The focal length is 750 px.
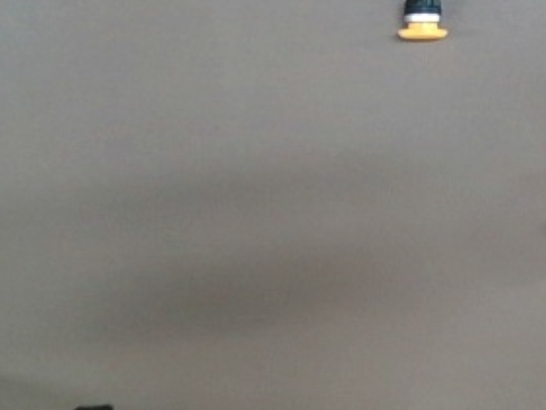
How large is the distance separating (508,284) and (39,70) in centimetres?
43.4

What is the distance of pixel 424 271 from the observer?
63.9 cm

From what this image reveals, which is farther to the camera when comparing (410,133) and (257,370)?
(257,370)

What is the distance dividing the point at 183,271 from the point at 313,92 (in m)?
0.193

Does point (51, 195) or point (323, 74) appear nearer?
point (323, 74)

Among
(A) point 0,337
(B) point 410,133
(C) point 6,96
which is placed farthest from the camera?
(A) point 0,337

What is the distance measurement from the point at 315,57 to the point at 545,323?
0.985ft

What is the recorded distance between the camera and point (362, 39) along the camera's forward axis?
603 mm

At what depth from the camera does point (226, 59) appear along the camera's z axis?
0.626 m

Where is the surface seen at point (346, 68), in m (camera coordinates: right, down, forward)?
(0.061, -0.112, 0.610)

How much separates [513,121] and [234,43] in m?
0.239

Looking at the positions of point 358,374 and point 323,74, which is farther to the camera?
point 358,374

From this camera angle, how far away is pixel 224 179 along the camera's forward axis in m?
0.651

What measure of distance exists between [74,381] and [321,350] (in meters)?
0.224

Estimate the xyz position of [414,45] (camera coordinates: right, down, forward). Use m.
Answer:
(0.115, -0.130, 0.596)

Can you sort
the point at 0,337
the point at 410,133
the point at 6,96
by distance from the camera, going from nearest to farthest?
the point at 410,133, the point at 6,96, the point at 0,337

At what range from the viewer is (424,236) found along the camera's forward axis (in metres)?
0.632

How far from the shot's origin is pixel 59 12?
642 mm

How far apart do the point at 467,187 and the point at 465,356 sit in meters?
0.151

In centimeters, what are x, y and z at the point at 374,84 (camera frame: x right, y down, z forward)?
(8.3, -9.9, 60.9)

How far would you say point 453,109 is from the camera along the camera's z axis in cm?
60.2

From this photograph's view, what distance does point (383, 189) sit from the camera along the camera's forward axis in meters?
0.629

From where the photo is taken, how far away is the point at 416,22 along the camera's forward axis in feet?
1.857
